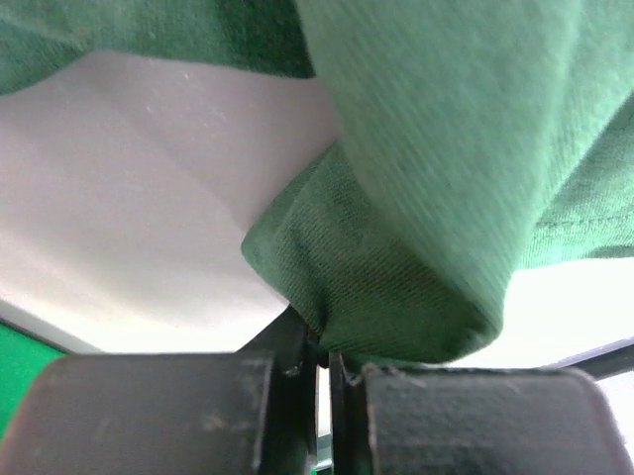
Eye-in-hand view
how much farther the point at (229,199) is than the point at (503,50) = 47 mm
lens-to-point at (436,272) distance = 81 mm
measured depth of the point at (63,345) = 165 mm
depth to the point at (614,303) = 177 mm
